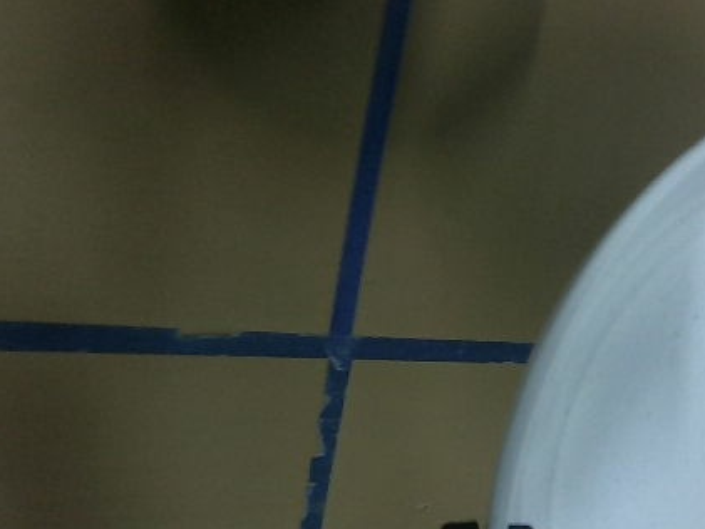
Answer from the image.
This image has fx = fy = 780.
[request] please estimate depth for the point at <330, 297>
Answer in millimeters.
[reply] Approximately 306 millimeters
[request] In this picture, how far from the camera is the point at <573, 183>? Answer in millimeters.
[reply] Approximately 337 millimeters
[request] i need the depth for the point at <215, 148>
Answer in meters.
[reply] Approximately 0.279 meters
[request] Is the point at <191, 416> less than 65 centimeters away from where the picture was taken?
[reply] Yes
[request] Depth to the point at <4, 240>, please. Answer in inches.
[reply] Approximately 10.3 inches
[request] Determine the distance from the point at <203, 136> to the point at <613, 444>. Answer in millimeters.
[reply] Approximately 171 millimeters
